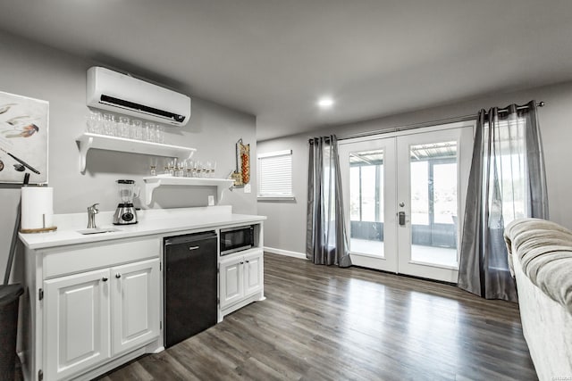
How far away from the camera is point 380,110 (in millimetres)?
3711

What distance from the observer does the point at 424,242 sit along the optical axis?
366 cm

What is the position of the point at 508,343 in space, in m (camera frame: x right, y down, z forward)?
(1.79, 1.23, 2.08)

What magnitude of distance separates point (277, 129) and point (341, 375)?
384 centimetres

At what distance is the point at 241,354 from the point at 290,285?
5.00ft

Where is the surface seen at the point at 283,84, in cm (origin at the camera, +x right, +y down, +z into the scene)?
(-2, -116, 282)

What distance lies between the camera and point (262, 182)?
5.60m

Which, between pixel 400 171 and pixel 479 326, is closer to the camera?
pixel 479 326

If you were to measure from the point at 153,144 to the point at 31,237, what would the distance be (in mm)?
1083

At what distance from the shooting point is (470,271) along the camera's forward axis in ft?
10.4

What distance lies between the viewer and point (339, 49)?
2.13 meters

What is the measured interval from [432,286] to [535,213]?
1405 mm

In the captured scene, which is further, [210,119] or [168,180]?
[210,119]

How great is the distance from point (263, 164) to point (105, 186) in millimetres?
3507

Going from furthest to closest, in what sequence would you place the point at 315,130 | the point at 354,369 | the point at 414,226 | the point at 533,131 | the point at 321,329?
the point at 315,130, the point at 414,226, the point at 533,131, the point at 321,329, the point at 354,369

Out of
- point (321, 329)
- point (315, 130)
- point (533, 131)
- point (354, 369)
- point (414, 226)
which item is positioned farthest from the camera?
point (315, 130)

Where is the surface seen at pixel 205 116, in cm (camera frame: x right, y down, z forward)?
(-99, -91, 317)

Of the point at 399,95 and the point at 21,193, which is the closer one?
the point at 21,193

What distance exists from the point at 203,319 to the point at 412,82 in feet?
10.3

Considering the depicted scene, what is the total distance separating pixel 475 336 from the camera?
2191mm

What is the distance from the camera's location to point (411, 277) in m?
3.72

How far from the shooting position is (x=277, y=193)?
17.4 ft

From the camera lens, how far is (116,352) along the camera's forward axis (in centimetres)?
177
